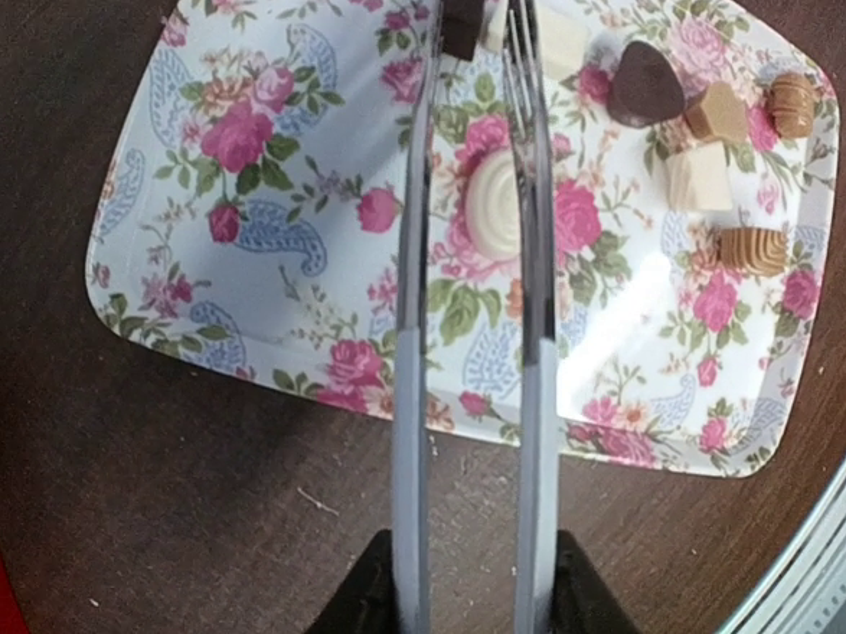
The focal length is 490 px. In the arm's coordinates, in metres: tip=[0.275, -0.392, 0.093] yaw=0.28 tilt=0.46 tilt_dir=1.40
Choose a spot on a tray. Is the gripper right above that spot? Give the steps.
Tray: pixel (245, 238)
Where the gripper would land: (473, 554)
Gap right in the image ≈ -0.063 m
Gap up in the image ≈ 0.073 m
Image right, in the arm's axes = (cos(yaw), sin(yaw)) = (cos(0.28), sin(0.28)) = (0.961, 0.276)
Image up, in the arm's axes = (-sin(yaw), cos(yaw)) = (-0.276, 0.961)
Move = gap right * image right + gap up * image up = -0.063 * (0.961, 0.276) + 0.073 * (-0.276, 0.961) = (-0.081, 0.053) m
Target = tip + move = (0.275, -0.392) + (-0.081, 0.053) = (0.194, -0.339) m
Distance to move = sqrt((-0.081)^2 + 0.053^2) = 0.097 m
Lined up (within 0.02 m)? 0.097 >= 0.02, so no
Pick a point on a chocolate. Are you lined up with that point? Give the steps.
Chocolate: pixel (646, 97)
Where the gripper would land: (473, 554)
Gap right in the image ≈ 0.077 m
Gap up in the image ≈ 0.129 m
Image right, in the arm's axes = (cos(yaw), sin(yaw)) = (cos(0.28), sin(0.28)) = (0.961, 0.276)
Image up, in the arm's axes = (-sin(yaw), cos(yaw)) = (-0.276, 0.961)
Move = gap right * image right + gap up * image up = 0.077 * (0.961, 0.276) + 0.129 * (-0.276, 0.961) = (0.038, 0.145) m
Target = tip + move = (0.275, -0.392) + (0.038, 0.145) = (0.313, -0.247) m
Distance to move = sqrt(0.038^2 + 0.145^2) = 0.150 m
Lined up (within 0.02 m)? 0.150 >= 0.02, so no
